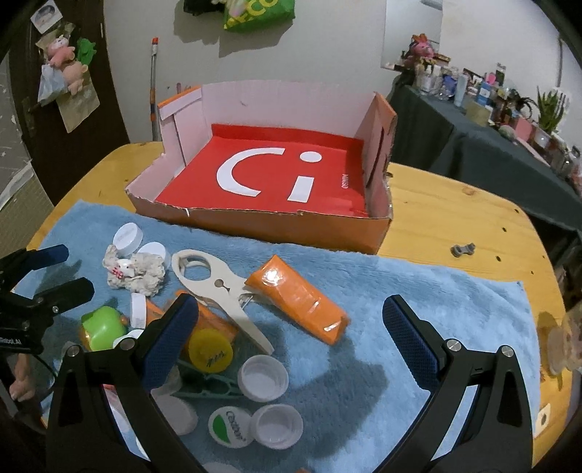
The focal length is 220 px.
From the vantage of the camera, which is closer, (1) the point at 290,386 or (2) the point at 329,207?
(1) the point at 290,386

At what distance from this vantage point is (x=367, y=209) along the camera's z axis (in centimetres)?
24.0

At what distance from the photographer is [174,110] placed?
0.250 m

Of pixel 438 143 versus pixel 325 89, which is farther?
pixel 438 143

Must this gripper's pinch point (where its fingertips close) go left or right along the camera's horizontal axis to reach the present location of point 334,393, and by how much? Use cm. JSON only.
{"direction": "right", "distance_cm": 3.0}

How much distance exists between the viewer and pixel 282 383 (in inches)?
4.74

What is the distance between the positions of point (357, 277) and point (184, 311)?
13.6 centimetres

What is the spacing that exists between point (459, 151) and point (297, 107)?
451mm

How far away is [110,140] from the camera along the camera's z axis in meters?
1.153

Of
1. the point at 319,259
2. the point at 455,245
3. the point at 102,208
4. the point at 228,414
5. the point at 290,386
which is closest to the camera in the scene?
the point at 228,414

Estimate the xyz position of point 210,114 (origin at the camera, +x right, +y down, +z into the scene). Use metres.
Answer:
(-0.132, -0.200, 0.327)

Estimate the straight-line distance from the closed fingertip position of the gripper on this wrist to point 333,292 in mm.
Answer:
60

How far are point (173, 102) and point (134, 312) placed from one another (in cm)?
26.6

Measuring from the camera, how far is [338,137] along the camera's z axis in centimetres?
32.0

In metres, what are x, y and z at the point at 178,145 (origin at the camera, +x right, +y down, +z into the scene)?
(-0.164, -0.129, 0.288)

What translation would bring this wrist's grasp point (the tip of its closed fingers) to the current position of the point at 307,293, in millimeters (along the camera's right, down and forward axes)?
(11, 5, 20)

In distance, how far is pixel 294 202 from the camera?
23.9cm

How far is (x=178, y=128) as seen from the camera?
10.68 inches

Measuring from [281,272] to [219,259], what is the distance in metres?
0.074

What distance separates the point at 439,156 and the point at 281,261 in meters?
0.564

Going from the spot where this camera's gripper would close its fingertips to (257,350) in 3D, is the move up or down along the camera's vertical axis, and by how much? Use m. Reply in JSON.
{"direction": "down", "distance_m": 0.048}

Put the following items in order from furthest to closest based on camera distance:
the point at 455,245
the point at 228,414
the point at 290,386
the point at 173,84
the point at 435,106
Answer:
the point at 173,84 > the point at 435,106 > the point at 455,245 > the point at 290,386 > the point at 228,414

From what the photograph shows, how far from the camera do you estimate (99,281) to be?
0.174 m

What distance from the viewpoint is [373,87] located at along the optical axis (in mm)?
907

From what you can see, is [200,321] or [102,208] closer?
[200,321]

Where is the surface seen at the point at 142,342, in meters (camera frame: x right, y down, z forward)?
(-0.054, 0.040, 0.062)

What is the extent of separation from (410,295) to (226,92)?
36.7 cm
